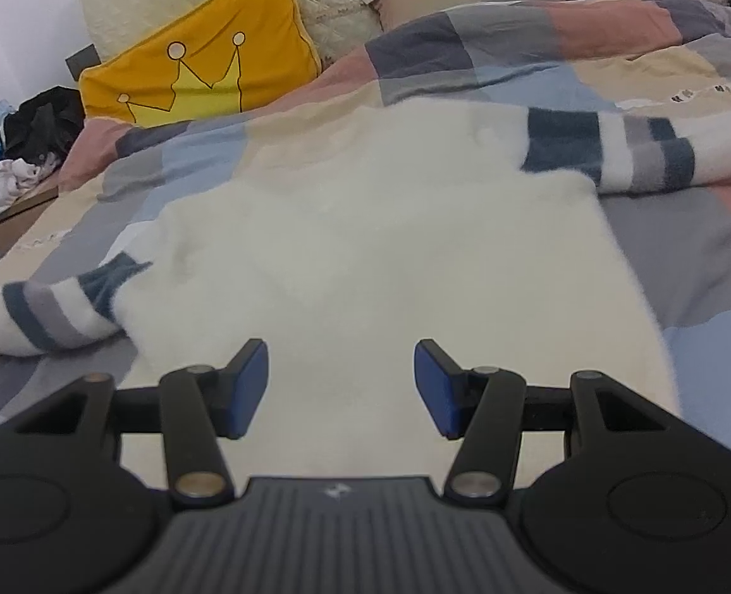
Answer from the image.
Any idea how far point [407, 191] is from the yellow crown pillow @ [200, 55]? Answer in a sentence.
The segment joining point [407, 191] and the yellow crown pillow @ [200, 55] has a length of 79.8 cm.
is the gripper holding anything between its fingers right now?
no, it's empty
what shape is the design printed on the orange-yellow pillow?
a crown
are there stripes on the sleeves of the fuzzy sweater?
yes, striped sleeves
